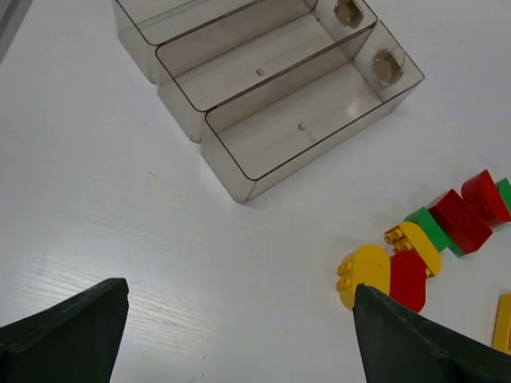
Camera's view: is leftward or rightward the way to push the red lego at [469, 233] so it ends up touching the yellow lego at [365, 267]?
leftward

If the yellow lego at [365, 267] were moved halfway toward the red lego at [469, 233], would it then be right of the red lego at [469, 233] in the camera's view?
no

